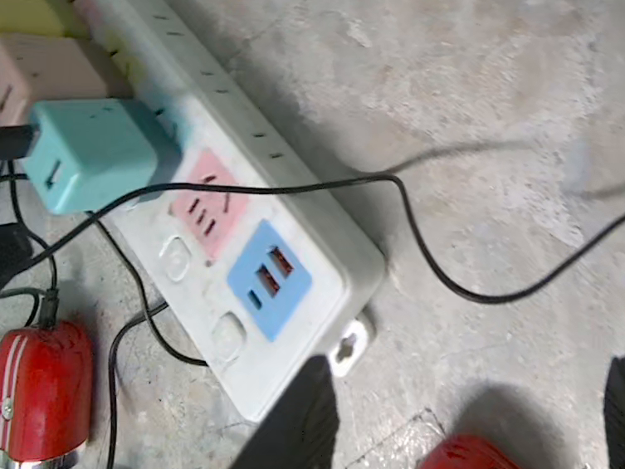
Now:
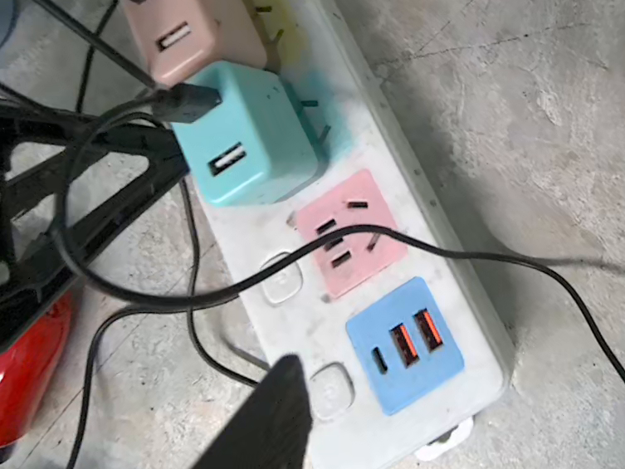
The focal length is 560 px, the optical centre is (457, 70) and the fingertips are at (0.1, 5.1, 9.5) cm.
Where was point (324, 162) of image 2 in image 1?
[174, 153]
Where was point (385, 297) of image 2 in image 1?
[246, 246]
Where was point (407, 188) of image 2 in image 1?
[238, 149]
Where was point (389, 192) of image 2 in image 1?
[226, 158]
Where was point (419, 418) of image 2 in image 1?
[292, 336]
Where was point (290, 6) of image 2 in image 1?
[126, 41]
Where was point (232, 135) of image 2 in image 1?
[52, 154]
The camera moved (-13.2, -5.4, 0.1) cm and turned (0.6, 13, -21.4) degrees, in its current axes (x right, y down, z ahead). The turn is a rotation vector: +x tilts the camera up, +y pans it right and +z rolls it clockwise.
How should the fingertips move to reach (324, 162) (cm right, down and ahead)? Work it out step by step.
Same point in image 1: (174, 153)
Lens distortion: small
Corrected for the turn = (174, 153) rotated by (-0.6, -13, 21.4) degrees = (-22, 20)
Shift in x = -22 - 324 = -346 px
Pixels from centre = -22 - 457 = -479 px
Depth = (focal length * move right - pixels from centre * move ahead) / shift = (560 * (-13.2) - (-479) * 0.1) / (-346) = (-7392 - (-47.9)) / (-346) = -7344.1 / (-346) = 21.2 cm
Right of the camera: about -5.1 cm
Down from the camera: about 3.3 cm
Offset = (right, down, depth) - fingertips = (-5.1, 3.3, 21.2) - (0.1, 5.1, 9.5) = (-5.2, -1.8, 11.7) cm
Between the fingers? no
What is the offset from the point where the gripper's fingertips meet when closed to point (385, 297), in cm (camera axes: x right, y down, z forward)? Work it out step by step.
Same point in image 1: (246, 246)
Lens distortion: small
Corrected for the turn = (246, 246) rotated by (-0.6, -13, 21.4) degrees = (25, 150)
Shift in x = 25 - 385 = -360 px
Pixels from centre = 25 - 457 = -432 px
Depth = (focal length * move right - pixels from centre * move ahead) / shift = (560 * (-13.2) - (-432) * 0.1) / (-360) = (-7392 - (-43.2)) / (-360) = -7348.8 / (-360) = 20.4 cm
Right of the camera: about -2.6 cm
Down from the camera: about 7.7 cm
Offset = (right, down, depth) - fingertips = (-2.6, 7.7, 20.4) - (0.1, 5.1, 9.5) = (-2.7, 2.6, 10.9) cm
Between the fingers? no
